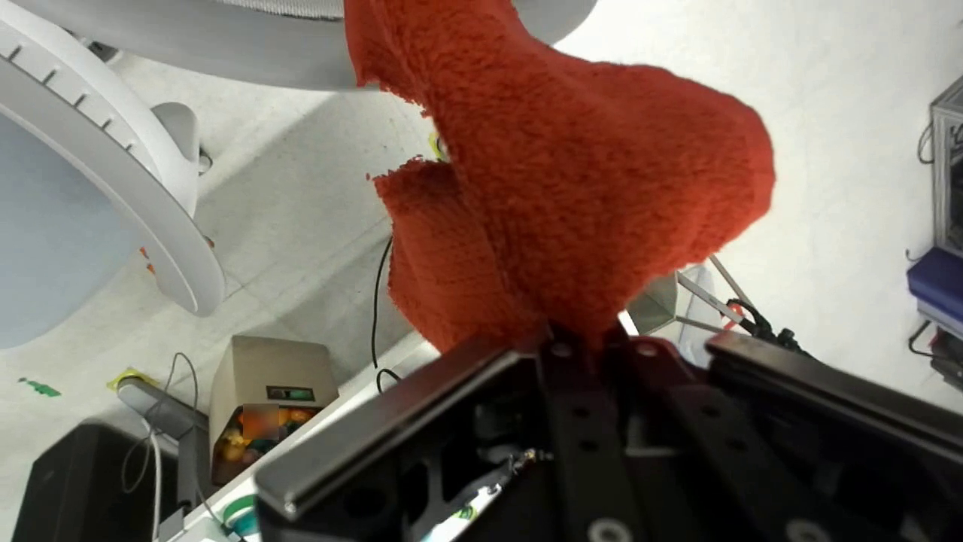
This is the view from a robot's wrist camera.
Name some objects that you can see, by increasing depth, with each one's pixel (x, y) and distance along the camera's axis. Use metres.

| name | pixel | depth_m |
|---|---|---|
| gray metal frame | [211, 37] | 0.328 |
| white plastic chair | [91, 175] | 0.429 |
| beige box | [252, 370] | 1.398 |
| gray metal frame | [189, 427] | 1.511 |

